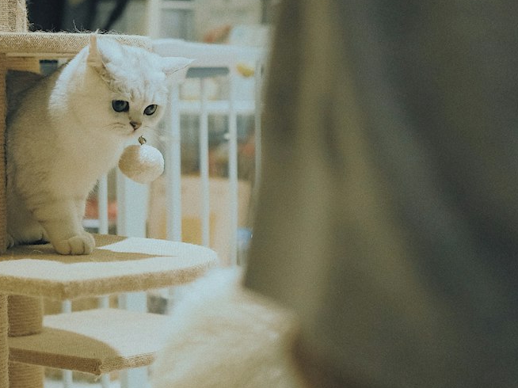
Guess how far the cat tree platform seen at (93, 340) is from the lens. (Unit: m) Just the number. 2.64
